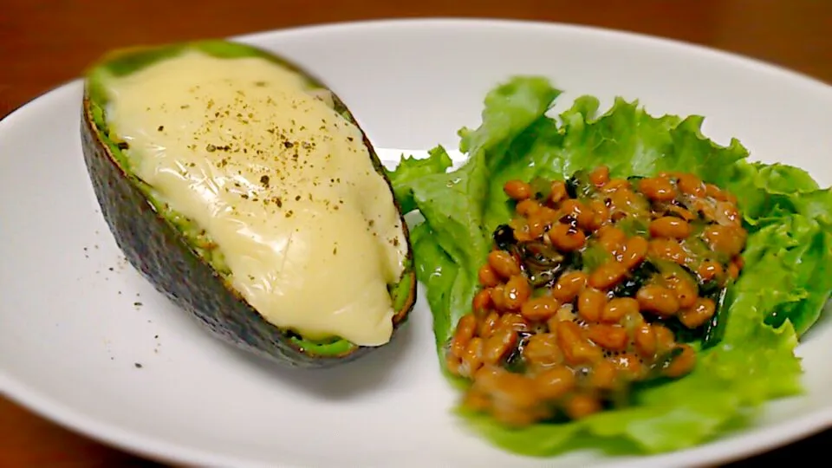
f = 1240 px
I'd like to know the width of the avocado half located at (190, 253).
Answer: About 0.063 metres
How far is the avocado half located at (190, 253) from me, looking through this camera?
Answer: About 0.290 metres
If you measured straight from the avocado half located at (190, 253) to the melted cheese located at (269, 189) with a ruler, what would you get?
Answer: About 0.025 metres
